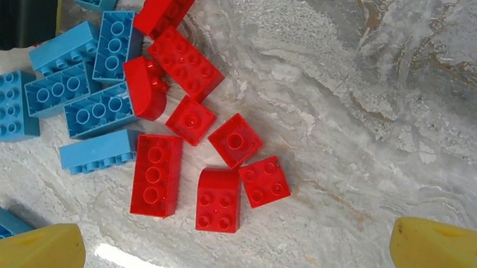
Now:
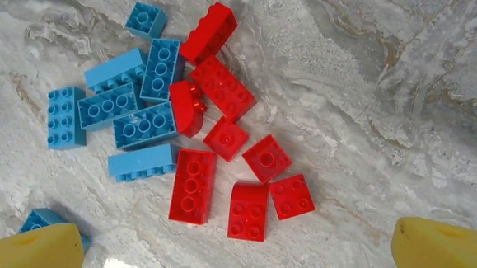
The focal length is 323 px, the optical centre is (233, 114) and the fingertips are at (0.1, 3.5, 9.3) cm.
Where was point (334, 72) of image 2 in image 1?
[309, 39]
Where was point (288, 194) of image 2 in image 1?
[261, 179]
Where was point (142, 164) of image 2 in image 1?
[97, 154]
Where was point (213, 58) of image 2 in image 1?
[173, 31]
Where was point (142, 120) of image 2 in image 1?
[96, 104]
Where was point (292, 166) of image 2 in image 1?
[265, 147]
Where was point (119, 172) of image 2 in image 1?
[74, 164]
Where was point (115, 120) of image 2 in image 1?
[67, 106]
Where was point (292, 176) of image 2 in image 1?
[264, 159]
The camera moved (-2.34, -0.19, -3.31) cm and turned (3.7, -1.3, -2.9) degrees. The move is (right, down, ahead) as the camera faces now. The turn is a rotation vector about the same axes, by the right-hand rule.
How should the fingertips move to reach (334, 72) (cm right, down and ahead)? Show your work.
In image 1: (309, 39)
Lens distortion: small
Corrected for the turn = (309, 39) rotated by (-3.7, 1.3, 2.9) degrees = (319, 64)
Disparity in x = 319 - 334 = -15 px
Pixels from centre = 319 - 233 = 86 px
Depth = (focal length · move right - pixels from centre · move ahead) / disparity = (323 · (-2.34) - 86 · (-3.31)) / (-15) = (-755.82 - (-284.66)) / (-15) = -471.16 / (-15) = 31.4 cm
Right of the camera = (x - centre x) · depth / focal length = (334 - 233) · 31.4 / 323 = 9.8 cm
Down from the camera = (y - centre y) · depth / focal length = (72 - 114) · 31.4 / 323 = -4.1 cm
From the fingertips = (right, down, depth) - fingertips = (9.8, -4.1, 31.4) - (0.1, 3.5, 9.3) = (9.7, -7.6, 22.1) cm
Between the fingers? no
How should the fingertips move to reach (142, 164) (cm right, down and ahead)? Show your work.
In image 1: (97, 154)
Lens distortion: small
Corrected for the turn = (97, 154) rotated by (-3.7, 1.3, 2.9) degrees = (102, 168)
Disparity in x = 102 - 142 = -40 px
Pixels from centre = 102 - 233 = -131 px
Depth = (focal length · move right - pixels from centre · move ahead) / disparity = (323 · (-2.34) - (-131) · (-3.31)) / (-40) = (-755.82 - 433.61) / (-40) = -1189.43 / (-40) = 29.7 cm
Right of the camera = (x - centre x) · depth / focal length = (142 - 233) · 29.7 / 323 = -8.4 cm
Down from the camera = (y - centre y) · depth / focal length = (164 - 114) · 29.7 / 323 = 4.6 cm
From the fingertips = (right, down, depth) - fingertips = (-8.4, 4.6, 29.7) - (0.1, 3.5, 9.3) = (-8.5, 1.1, 20.4) cm
Between the fingers? no
